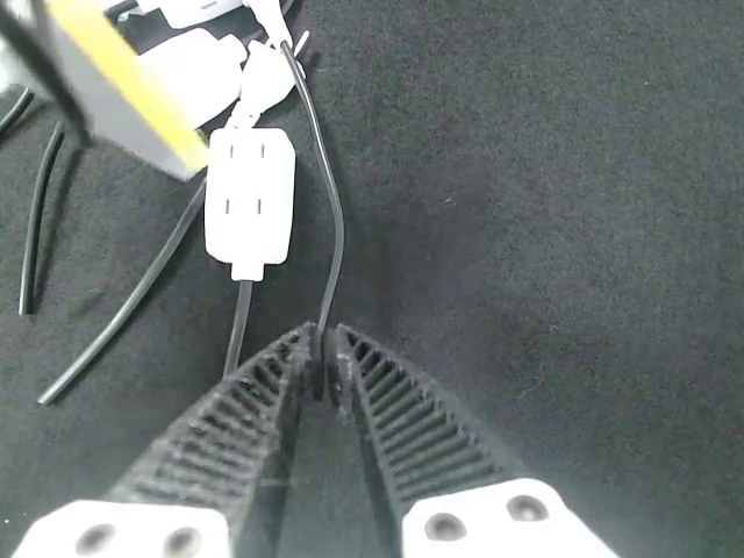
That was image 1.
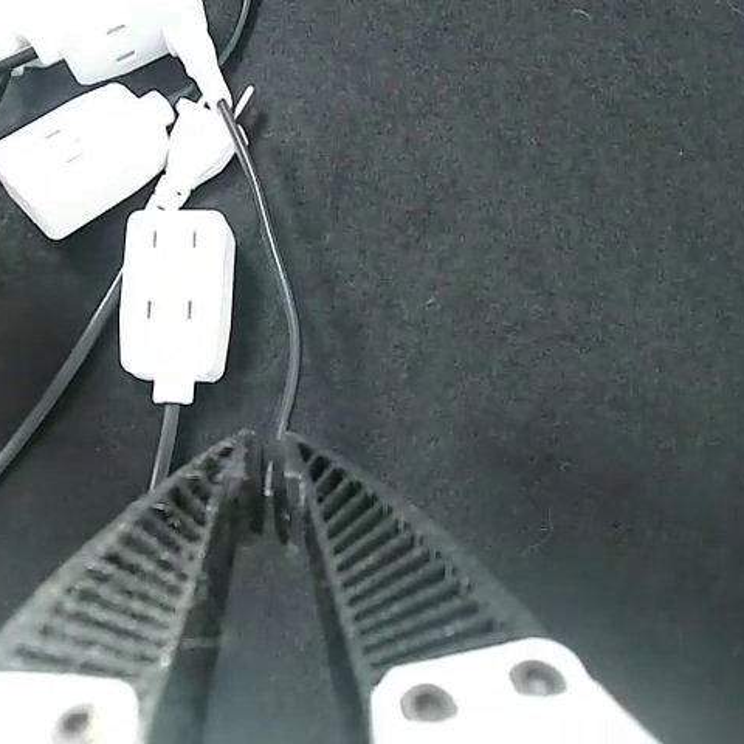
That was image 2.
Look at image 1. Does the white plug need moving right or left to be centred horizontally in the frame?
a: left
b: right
b

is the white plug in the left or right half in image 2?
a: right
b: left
b

